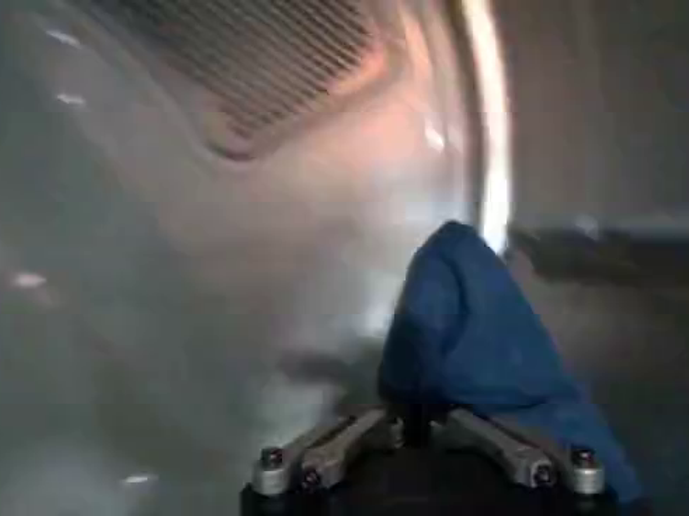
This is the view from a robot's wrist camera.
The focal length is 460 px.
- Give me the range from the camera to point <166, 338>. Tell me briefly.
- 19.6 cm, roughly.
- Give me the range from the camera to point <183, 204>. Tell me briefly.
- 19.6 cm, roughly.
- Give me the range from the camera to point <177, 289>. Tell me briefly.
- 19.6 cm, roughly.
- Give me the range from the camera to point <118, 239>. Tell me briefly.
- 19.3 cm, roughly.
- Give me the range from the camera to point <190, 170>. Tell me briefly.
- 19.6 cm, roughly.
